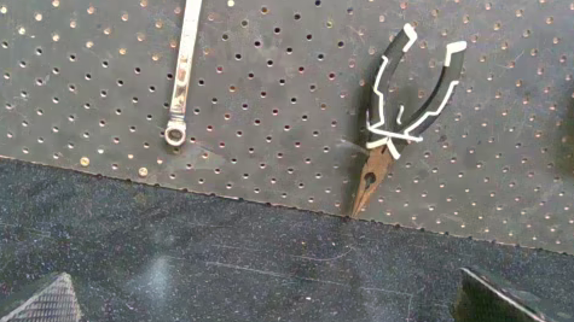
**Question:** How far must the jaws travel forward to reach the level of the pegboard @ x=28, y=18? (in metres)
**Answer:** The pegboard @ x=28, y=18: 0.229 metres.

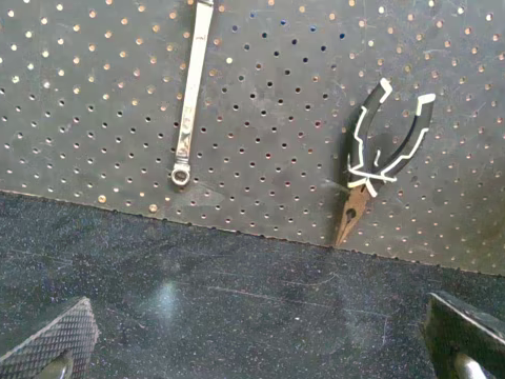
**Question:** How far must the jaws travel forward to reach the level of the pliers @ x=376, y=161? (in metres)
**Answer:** The pliers @ x=376, y=161: 0.246 metres.

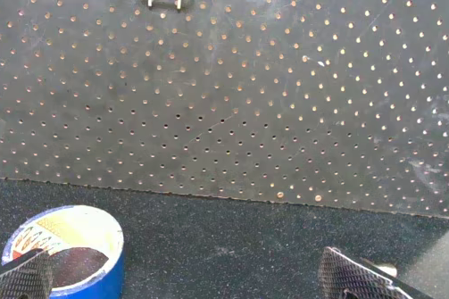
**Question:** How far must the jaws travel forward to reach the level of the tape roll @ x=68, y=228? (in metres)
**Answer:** The tape roll @ x=68, y=228: 0.136 metres.

